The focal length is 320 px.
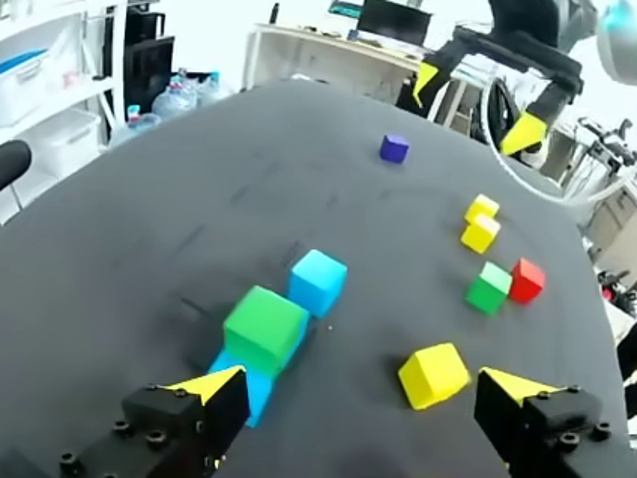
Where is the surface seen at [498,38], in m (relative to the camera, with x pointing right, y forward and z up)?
(0.153, 0.209, 0.186)

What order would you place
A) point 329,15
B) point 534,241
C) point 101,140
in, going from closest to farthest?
point 534,241, point 101,140, point 329,15

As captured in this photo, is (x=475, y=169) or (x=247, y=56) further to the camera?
(x=247, y=56)

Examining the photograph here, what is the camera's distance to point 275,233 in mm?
283

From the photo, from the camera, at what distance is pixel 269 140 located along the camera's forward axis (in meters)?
0.422

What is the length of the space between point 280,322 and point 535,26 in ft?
0.958

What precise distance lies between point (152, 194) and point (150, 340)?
168 millimetres

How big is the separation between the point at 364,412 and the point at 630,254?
2.034 m

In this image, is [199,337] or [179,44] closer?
[199,337]

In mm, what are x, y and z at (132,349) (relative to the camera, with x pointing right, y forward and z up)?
(-126, 175, -70)

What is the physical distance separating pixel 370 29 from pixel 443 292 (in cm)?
288.3

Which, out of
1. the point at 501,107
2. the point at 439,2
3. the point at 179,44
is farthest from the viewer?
the point at 439,2

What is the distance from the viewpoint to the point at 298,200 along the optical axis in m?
0.327

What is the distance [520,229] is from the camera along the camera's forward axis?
1.242 ft

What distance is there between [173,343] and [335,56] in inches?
130.27

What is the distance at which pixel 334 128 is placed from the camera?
1.612 feet

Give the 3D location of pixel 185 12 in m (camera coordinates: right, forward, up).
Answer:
(-1.001, 1.672, 1.592)

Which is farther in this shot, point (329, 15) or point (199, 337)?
point (329, 15)

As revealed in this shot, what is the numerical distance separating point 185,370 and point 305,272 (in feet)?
0.340

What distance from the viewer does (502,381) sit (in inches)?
3.01

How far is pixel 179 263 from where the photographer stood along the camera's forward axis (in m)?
0.237

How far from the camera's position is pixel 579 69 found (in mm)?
162

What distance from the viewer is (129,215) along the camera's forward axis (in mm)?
266
